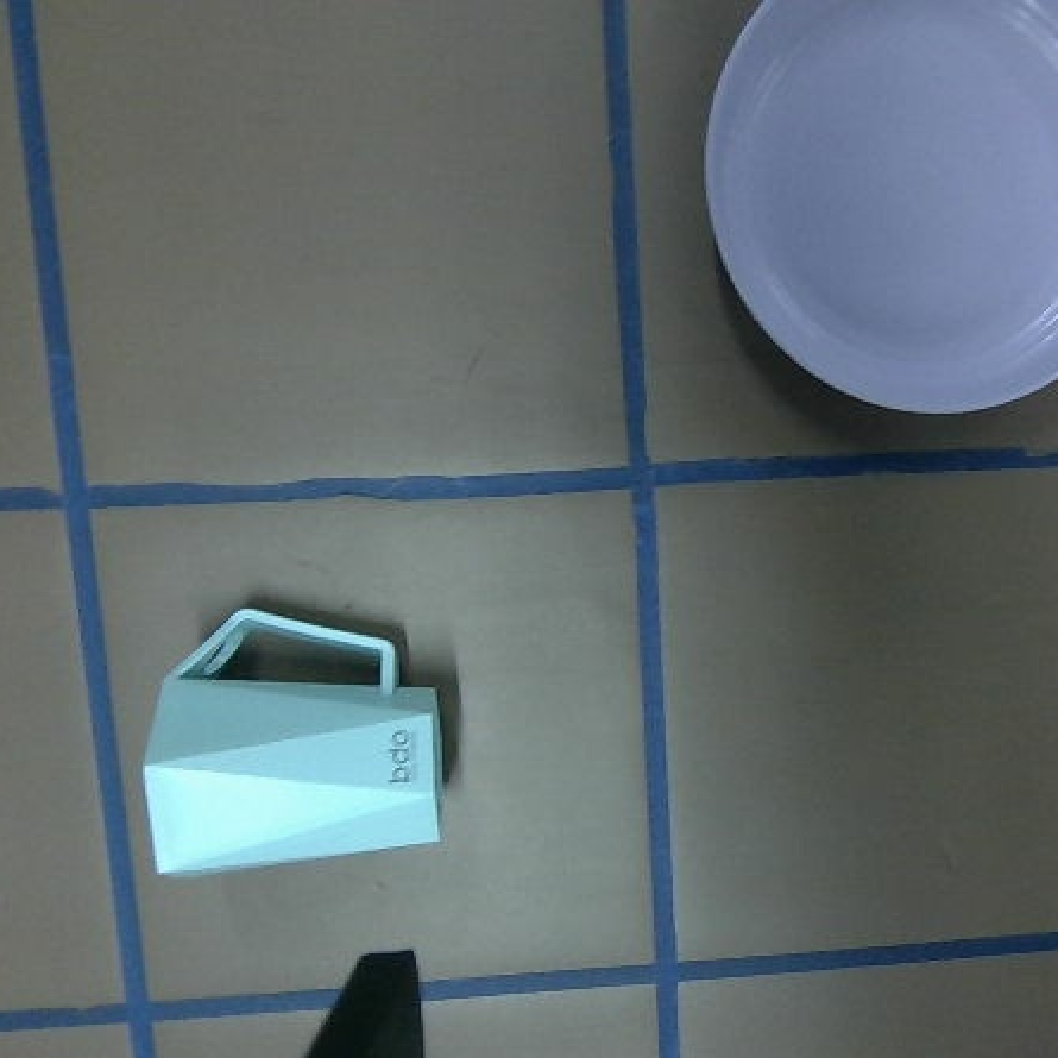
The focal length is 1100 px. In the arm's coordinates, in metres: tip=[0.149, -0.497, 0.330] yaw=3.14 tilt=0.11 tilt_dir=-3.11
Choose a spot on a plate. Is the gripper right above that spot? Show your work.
Plate: pixel (940, 172)
Where the gripper would land: (614, 620)
Error right in the picture ≈ 0.148 m
Error up in the picture ≈ 0.195 m
Picture right, in the arm's axes = (cos(yaw), sin(yaw)) = (cos(3.14), sin(3.14)) = (-1.000, 0.002)
Picture up, in the arm's axes = (-sin(yaw), cos(yaw)) = (-0.002, -1.000)
Move = error right × picture right + error up × picture up = 0.148 × (-1.000, 0.002) + 0.195 × (-0.002, -1.000) = (-0.148, -0.195) m
Goal = tip + move = (0.149, -0.497) + (-0.148, -0.195) = (0.001, -0.692) m
Length of the move = √((-0.148)² + (-0.195)²) = 0.245 m
Lined up (within 0.02 m)? 0.245 ≥ 0.02, so no
